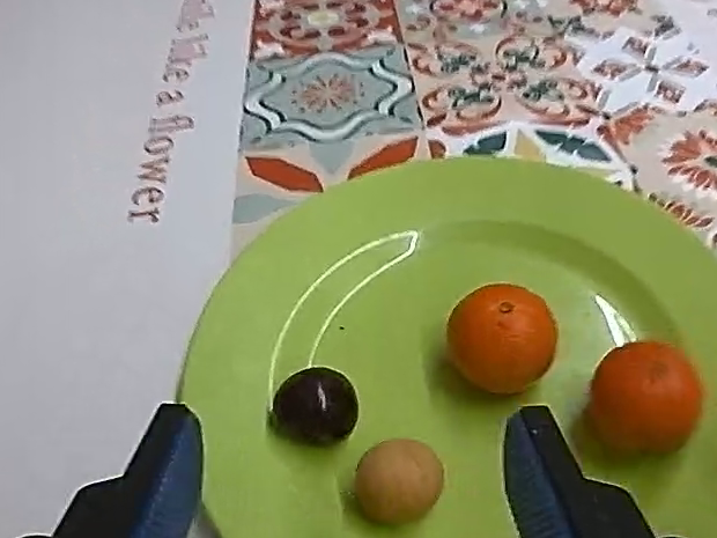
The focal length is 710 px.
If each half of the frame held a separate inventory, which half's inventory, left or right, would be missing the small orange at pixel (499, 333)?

left

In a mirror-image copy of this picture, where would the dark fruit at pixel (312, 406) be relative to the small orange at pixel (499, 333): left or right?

right

